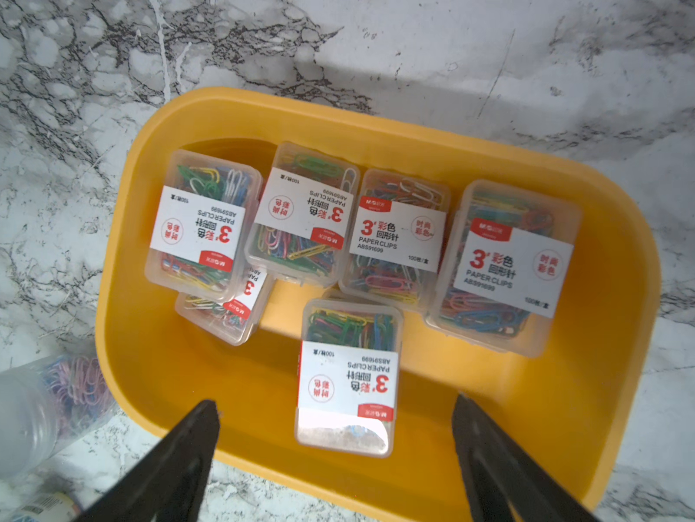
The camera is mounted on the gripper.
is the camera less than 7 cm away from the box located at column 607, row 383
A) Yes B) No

B) No

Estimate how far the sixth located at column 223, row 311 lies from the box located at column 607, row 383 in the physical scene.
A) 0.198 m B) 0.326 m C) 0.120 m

A) 0.198 m

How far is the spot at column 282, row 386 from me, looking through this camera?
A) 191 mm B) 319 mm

A) 191 mm

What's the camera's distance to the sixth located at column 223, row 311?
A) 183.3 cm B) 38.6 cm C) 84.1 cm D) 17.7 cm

D) 17.7 cm

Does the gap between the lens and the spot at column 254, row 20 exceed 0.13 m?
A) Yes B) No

A) Yes

